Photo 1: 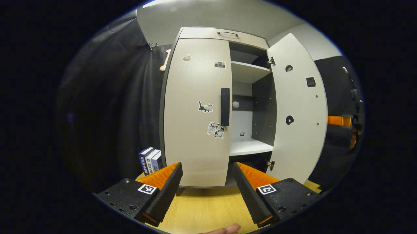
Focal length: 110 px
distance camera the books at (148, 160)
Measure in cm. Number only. 41
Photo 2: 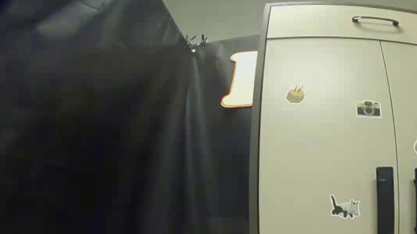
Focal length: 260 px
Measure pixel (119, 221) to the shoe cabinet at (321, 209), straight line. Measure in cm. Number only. 53
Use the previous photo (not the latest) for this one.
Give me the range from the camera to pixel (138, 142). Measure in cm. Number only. 69
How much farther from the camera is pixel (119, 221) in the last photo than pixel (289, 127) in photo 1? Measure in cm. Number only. 29
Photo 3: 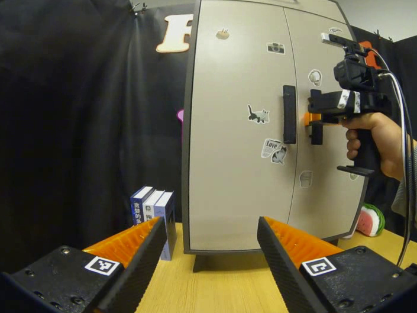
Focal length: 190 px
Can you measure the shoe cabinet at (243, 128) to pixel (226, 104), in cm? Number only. 7
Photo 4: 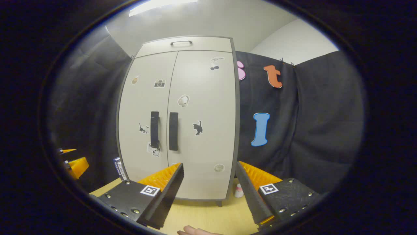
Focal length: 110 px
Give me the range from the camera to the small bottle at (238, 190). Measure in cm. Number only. 52
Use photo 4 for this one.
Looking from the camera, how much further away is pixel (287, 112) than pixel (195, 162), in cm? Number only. 42
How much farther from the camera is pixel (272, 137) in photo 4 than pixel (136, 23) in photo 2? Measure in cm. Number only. 12
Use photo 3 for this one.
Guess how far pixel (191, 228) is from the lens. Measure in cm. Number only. 43
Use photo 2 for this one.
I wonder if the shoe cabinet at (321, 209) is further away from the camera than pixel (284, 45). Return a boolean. False
